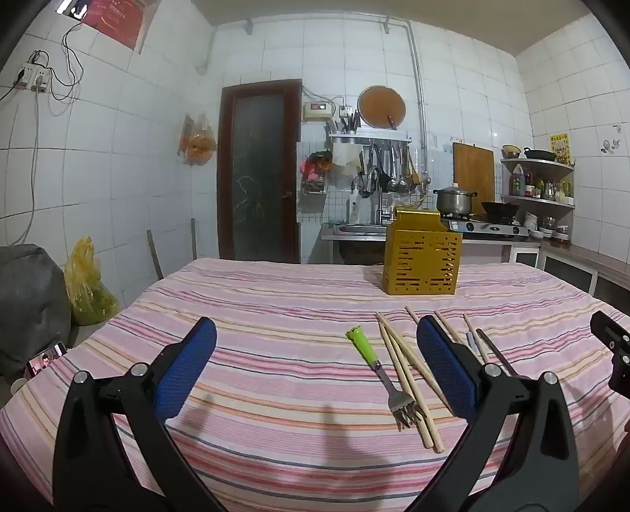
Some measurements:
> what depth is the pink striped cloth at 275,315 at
Somewhere near 370 millimeters.
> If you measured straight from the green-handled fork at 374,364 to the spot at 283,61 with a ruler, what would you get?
Straight line: 2104 millimeters.
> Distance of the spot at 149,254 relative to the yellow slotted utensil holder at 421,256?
Roughly 1504 millimeters.
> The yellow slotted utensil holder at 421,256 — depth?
443 millimeters, roughly.
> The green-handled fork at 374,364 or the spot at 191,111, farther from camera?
That's the spot at 191,111.
